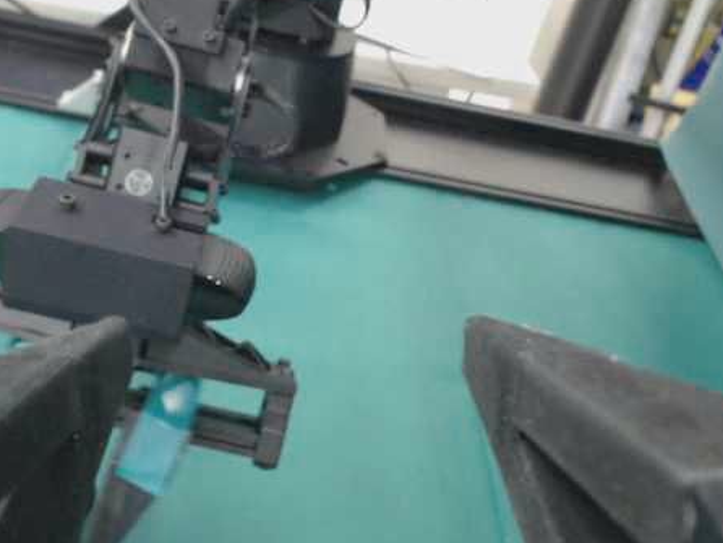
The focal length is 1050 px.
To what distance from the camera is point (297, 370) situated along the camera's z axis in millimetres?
604

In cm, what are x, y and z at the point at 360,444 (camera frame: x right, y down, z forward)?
(0.0, 9.3, 56.1)

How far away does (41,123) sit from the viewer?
0.793 meters

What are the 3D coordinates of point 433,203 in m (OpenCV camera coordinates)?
(0.058, -0.054, 0.847)

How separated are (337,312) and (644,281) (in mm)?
277

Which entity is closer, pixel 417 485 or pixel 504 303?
pixel 417 485

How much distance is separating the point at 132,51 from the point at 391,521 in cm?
26.9

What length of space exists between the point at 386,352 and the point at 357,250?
12.2cm

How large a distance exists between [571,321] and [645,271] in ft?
0.427

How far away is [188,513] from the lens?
485mm

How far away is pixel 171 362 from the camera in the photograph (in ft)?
1.138

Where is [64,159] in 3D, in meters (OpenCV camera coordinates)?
(-0.216, -0.081, 0.754)

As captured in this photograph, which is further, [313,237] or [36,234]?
[313,237]

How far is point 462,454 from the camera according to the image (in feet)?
1.891

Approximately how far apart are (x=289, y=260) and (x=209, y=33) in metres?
0.352

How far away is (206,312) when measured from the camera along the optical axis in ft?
1.149

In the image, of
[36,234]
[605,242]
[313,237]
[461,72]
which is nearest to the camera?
[36,234]

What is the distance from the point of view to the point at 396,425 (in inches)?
23.00

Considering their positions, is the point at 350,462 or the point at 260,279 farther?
the point at 260,279

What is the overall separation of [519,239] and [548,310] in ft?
0.333

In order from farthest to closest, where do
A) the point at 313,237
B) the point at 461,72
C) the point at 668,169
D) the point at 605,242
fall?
the point at 461,72
the point at 668,169
the point at 605,242
the point at 313,237

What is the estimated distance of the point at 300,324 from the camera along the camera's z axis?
0.645 meters

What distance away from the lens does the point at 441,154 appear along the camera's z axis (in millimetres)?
929
